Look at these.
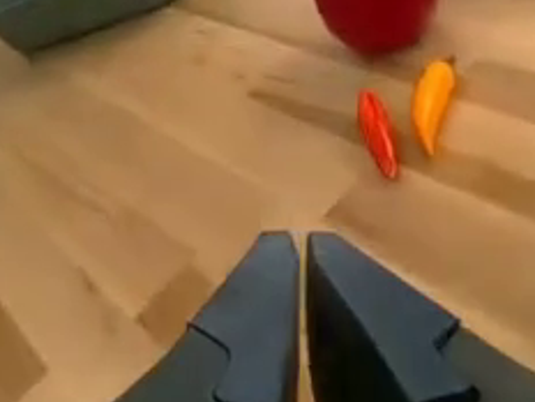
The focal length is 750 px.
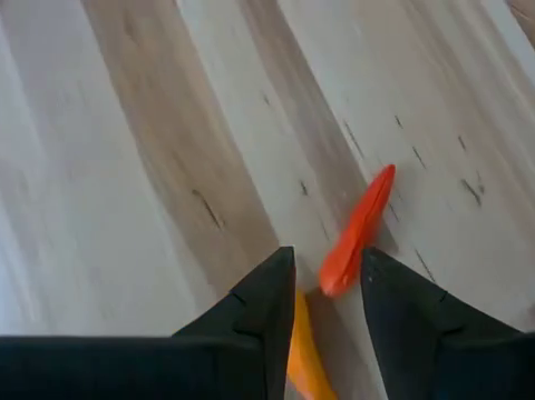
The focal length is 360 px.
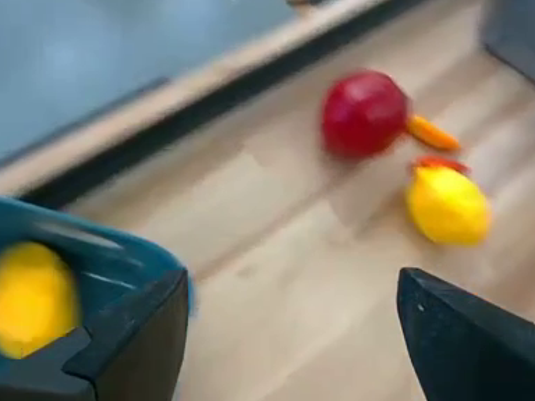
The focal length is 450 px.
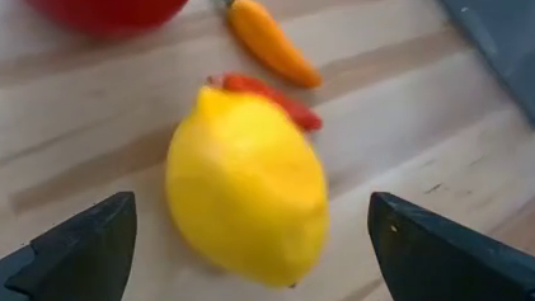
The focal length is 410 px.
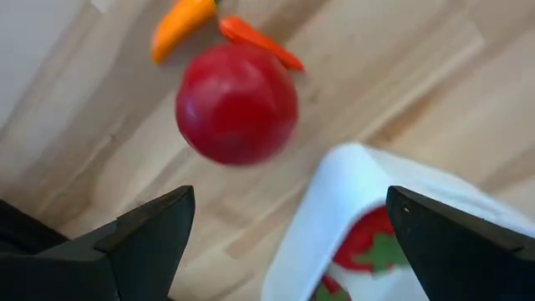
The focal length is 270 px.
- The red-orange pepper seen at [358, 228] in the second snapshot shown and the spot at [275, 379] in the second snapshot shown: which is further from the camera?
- the red-orange pepper seen at [358, 228] in the second snapshot shown
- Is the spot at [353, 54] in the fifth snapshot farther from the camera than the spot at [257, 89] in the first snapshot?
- no
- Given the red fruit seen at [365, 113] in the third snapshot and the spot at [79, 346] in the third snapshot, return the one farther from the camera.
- the red fruit seen at [365, 113] in the third snapshot
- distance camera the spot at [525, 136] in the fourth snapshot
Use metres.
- 0.289 meters
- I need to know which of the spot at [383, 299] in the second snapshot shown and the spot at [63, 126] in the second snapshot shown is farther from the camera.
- the spot at [63, 126] in the second snapshot shown
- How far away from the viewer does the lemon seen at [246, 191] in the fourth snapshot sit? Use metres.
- 0.120 meters
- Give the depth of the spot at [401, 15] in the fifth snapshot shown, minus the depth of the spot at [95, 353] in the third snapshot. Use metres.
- 0.102 meters
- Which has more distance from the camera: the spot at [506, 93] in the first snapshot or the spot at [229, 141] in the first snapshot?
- the spot at [229, 141] in the first snapshot
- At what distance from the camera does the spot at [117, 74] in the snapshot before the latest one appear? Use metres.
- 0.152 meters
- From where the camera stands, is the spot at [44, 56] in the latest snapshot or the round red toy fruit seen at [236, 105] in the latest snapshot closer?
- the round red toy fruit seen at [236, 105] in the latest snapshot
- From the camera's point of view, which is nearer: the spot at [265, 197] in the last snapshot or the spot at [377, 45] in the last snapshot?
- the spot at [377, 45] in the last snapshot
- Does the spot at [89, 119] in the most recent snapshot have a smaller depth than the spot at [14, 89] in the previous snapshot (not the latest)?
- no
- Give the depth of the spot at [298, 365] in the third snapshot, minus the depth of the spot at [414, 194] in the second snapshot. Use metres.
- 0.172 meters
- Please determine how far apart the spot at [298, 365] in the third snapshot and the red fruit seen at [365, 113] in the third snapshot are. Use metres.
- 0.187 meters
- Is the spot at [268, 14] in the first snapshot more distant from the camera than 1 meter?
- no
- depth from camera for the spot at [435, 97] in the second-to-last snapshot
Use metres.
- 0.248 meters
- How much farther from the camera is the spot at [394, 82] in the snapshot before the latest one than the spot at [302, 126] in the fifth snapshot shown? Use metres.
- 0.038 meters
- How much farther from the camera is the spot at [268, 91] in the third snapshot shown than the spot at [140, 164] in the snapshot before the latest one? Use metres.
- 0.222 meters
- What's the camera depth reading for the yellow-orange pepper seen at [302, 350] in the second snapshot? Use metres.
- 0.136 meters
